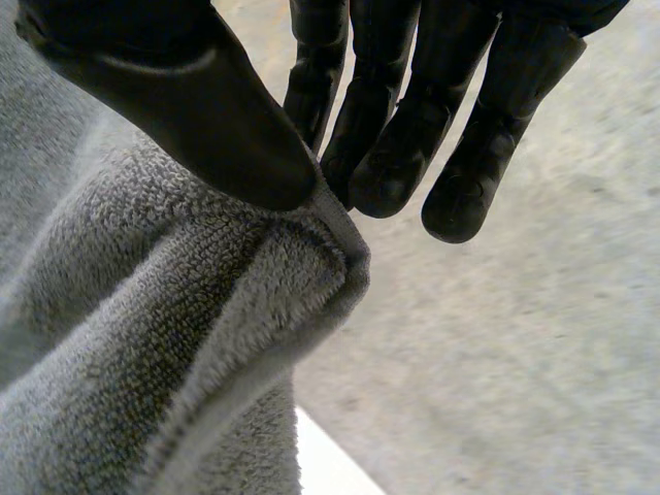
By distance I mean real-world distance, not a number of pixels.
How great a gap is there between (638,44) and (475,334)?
0.465 meters

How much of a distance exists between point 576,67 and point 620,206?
21.3 cm

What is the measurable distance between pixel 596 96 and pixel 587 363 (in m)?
0.376

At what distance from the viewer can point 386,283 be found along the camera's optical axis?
2.233 ft

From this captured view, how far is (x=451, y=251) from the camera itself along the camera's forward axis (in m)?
0.641

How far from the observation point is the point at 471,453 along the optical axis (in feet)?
1.981

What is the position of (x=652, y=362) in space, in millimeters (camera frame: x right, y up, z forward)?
(423, -154, 522)

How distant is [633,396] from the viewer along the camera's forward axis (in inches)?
20.76

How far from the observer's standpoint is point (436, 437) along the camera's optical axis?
24.66 inches

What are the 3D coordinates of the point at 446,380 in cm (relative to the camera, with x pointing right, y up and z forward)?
(18.5, -21.1, 62.8)

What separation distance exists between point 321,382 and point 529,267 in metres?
0.391

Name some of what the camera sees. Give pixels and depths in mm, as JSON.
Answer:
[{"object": "grey wall", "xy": [516, 339], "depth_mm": 591}]

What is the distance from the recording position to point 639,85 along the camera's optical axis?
553 mm

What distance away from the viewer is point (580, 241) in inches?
22.33

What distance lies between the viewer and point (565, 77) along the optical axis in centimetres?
59.1
